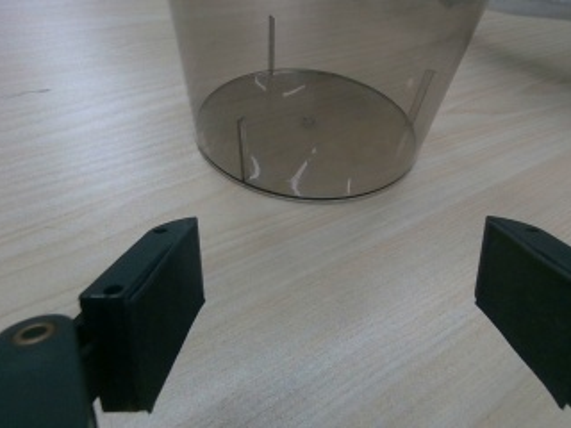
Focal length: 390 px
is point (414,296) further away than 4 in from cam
Yes

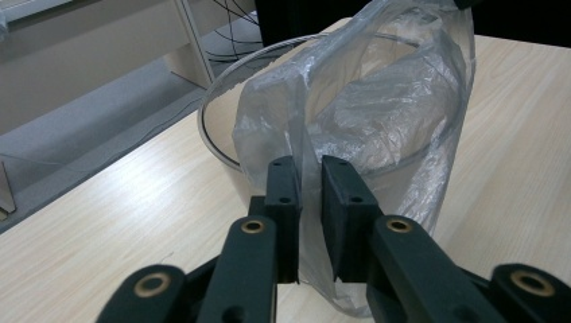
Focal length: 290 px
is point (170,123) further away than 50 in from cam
Yes

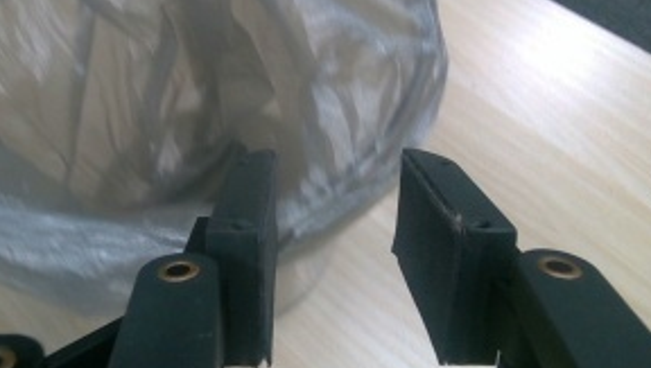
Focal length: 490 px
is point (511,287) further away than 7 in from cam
No

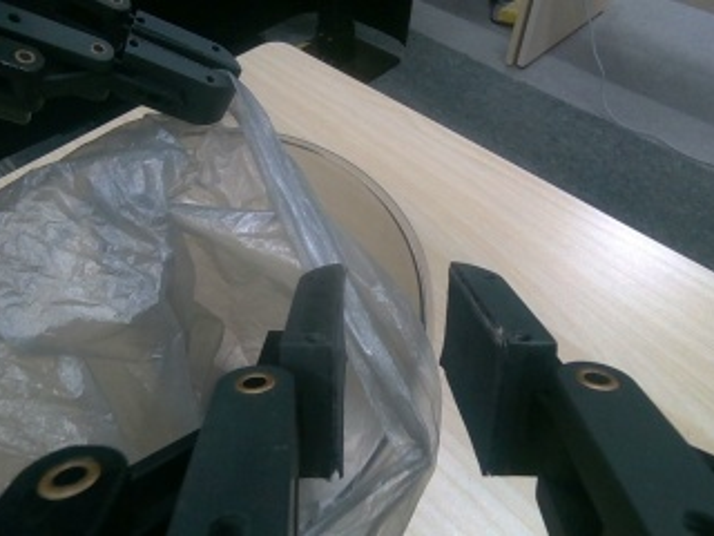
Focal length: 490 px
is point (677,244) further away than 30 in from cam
Yes

